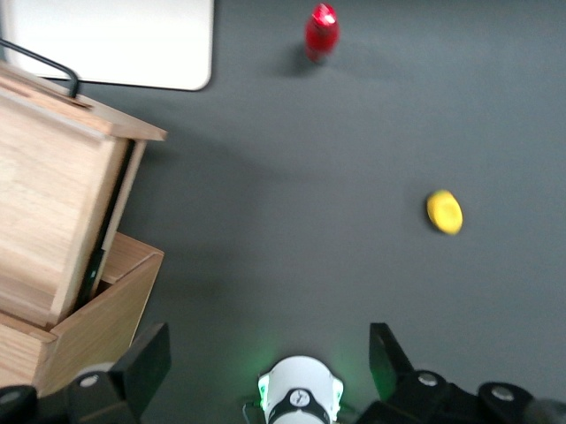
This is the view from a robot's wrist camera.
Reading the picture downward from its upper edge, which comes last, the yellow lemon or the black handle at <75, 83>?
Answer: the yellow lemon
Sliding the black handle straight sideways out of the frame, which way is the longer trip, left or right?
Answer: right
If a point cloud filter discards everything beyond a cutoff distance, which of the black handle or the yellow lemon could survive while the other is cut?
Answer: the black handle
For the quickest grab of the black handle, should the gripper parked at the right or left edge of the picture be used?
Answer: left
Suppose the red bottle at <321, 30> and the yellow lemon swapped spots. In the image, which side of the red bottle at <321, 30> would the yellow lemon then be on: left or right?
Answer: left
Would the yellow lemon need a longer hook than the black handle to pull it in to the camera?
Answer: yes
